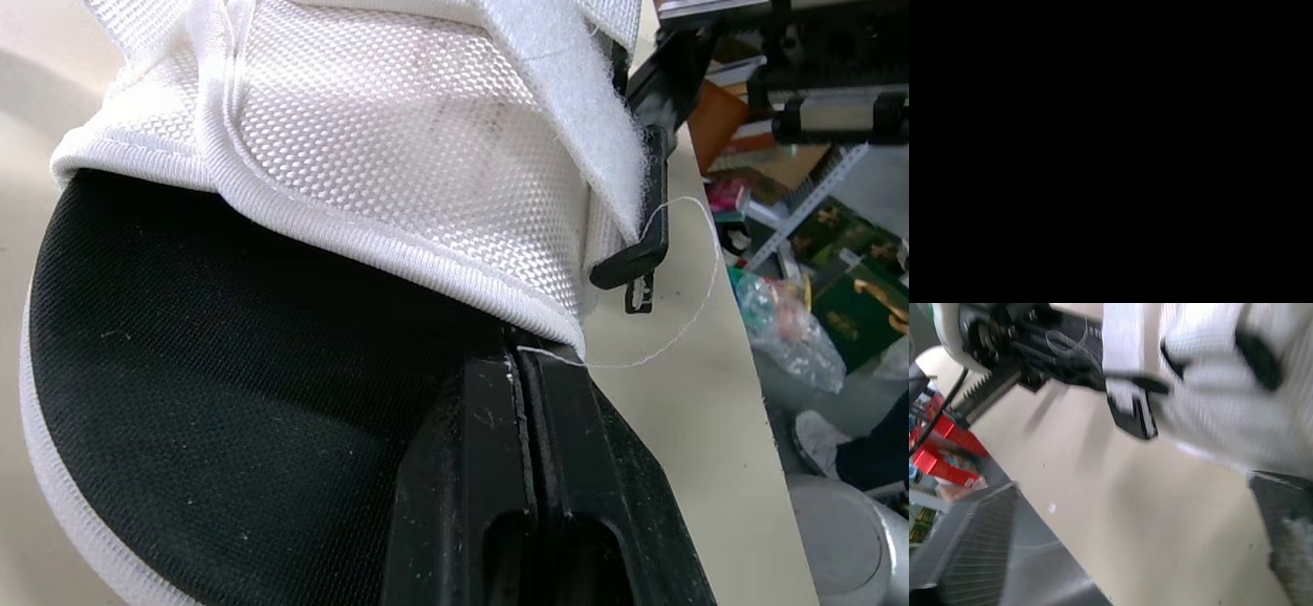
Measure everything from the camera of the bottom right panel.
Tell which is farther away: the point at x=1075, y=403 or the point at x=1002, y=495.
the point at x=1075, y=403
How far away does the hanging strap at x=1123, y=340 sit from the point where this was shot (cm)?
10.4 cm
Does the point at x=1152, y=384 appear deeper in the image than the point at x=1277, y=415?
yep
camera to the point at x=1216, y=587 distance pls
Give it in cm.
11.4 cm
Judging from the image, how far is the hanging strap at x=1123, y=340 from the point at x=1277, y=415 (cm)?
4.9 cm
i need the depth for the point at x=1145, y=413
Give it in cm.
11.3 cm
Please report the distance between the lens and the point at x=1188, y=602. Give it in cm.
11.8 cm
